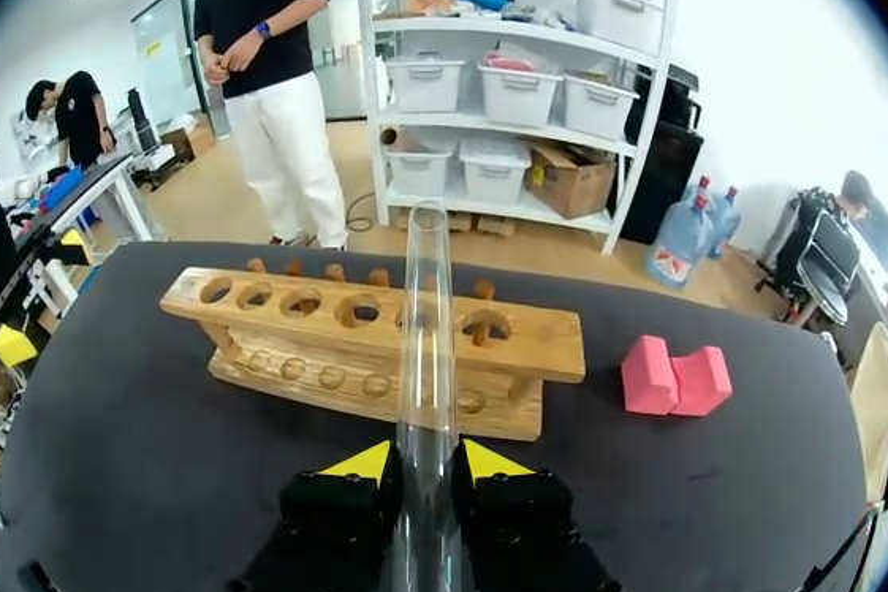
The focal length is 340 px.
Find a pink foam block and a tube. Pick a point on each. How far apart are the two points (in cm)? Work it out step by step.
Pink foam block: pixel (702, 372), depth ≈ 18.8 cm
Tube: pixel (428, 535), depth ≈ 9.2 cm
Offset in the image plane ≈ 20.0 cm
Depth offset = 18.8 - 9.2 = 9.6 cm
Straight-line distance = sqrt(offset in the image plane^2 + depth offset^2) = sqrt(20.0^2 + 9.6^2) = 22.2 cm
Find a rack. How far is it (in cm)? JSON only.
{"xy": [572, 49], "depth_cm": 112.0}
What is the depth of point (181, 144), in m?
2.345
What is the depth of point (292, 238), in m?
1.421
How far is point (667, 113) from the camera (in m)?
1.106
